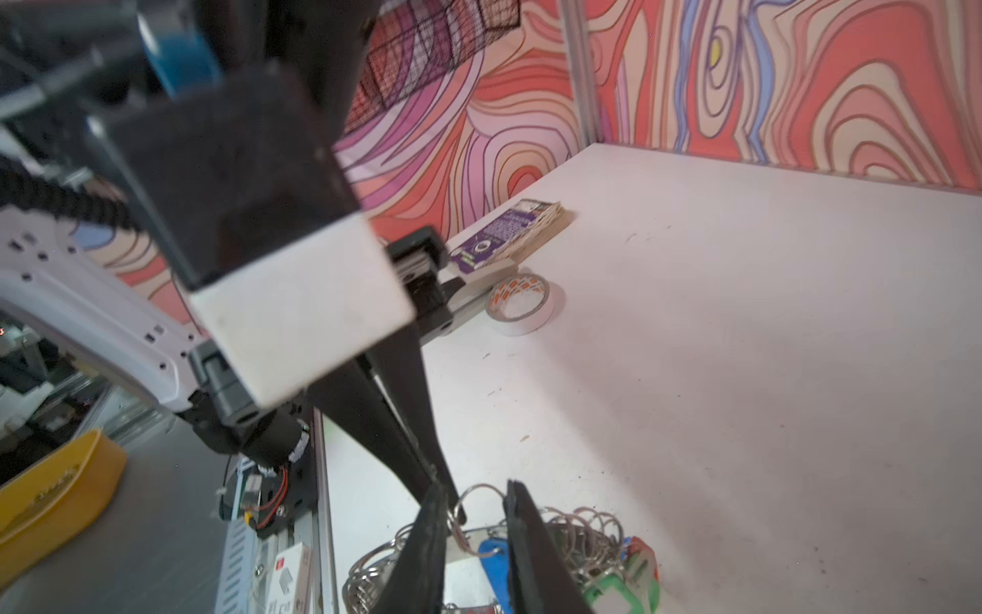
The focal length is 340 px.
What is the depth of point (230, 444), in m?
0.375
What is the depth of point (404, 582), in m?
0.062
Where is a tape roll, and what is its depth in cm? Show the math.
Location: (519, 305)
Endpoints: (491, 319), (550, 289)
Apparent span = √((550 - 491)² + (319 - 289)²) = 66 px
True span ≈ 8.6 cm
Depth = focal length × true span / apparent span = 340 × 8.6 / 66 = 44.3 cm
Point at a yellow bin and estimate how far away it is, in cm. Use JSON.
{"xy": [69, 504], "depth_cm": 48.1}
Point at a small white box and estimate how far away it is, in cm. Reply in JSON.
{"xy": [291, 568], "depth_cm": 32.8}
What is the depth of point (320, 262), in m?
0.056
